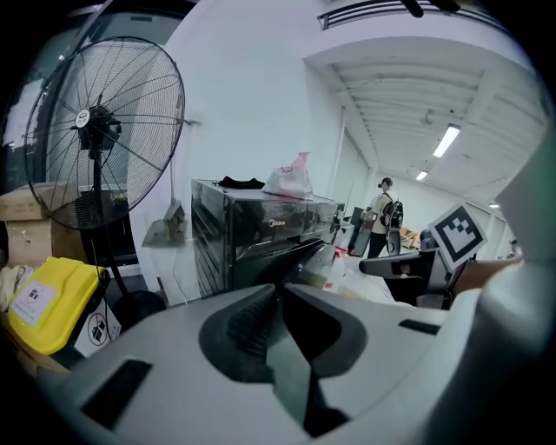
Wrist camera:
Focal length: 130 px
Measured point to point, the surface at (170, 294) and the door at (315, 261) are 91.2 centimeters apart.
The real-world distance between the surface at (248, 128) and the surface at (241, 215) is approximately 91.1 centimeters.
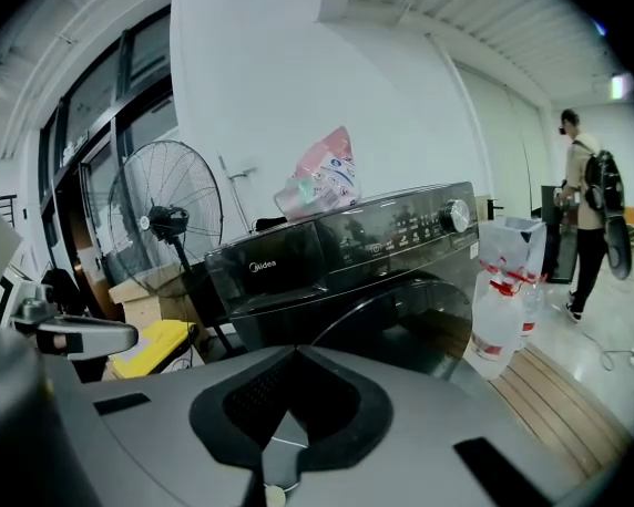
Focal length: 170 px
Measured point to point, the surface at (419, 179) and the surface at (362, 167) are 42.5 centimeters apart.
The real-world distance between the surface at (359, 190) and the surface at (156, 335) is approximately 97.9 centimeters.
